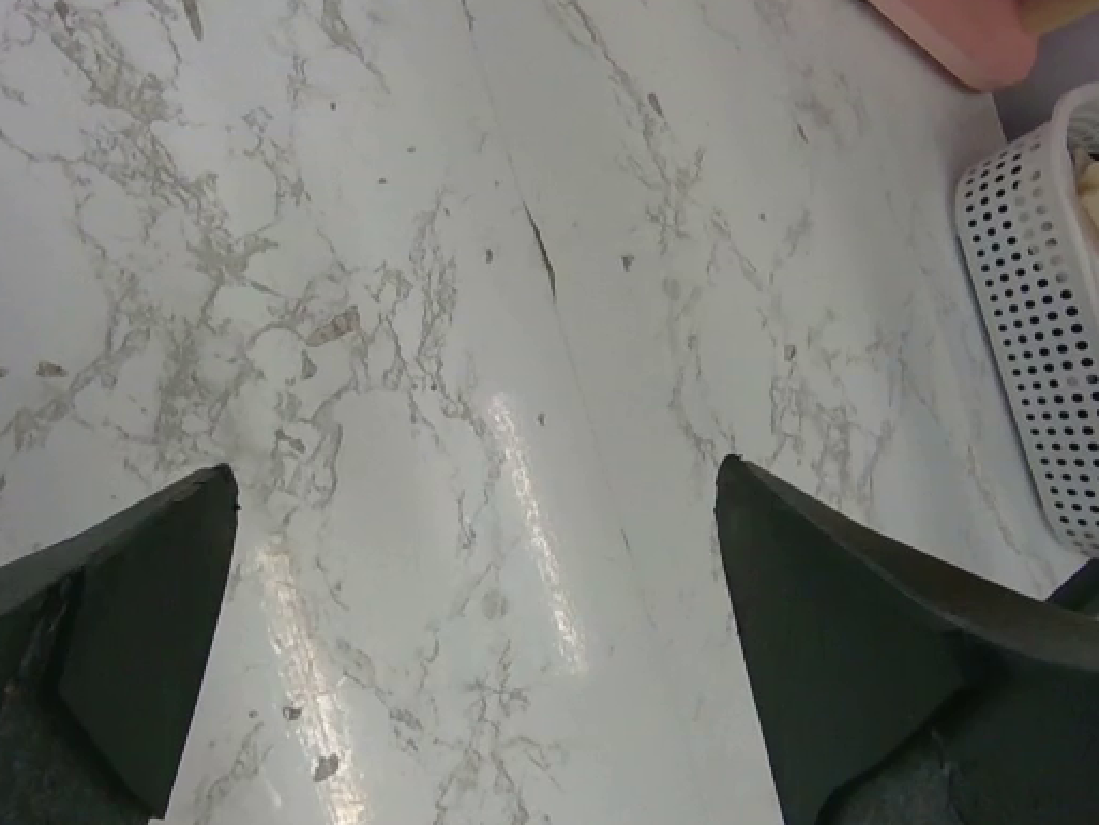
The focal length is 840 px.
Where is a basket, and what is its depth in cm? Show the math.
Location: (1057, 352)
Opposite edges: (1055, 110), (1055, 530)
Span in pixels = 530 - 110 = 420 px
Actual span ~ 29.6 cm
Distance from the camera = focal length * actual span / span in pixels = 840 * 29.6 / 420 = 59.2 cm
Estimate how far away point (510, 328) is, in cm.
38.6
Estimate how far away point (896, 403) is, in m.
0.537
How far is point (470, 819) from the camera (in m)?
0.334
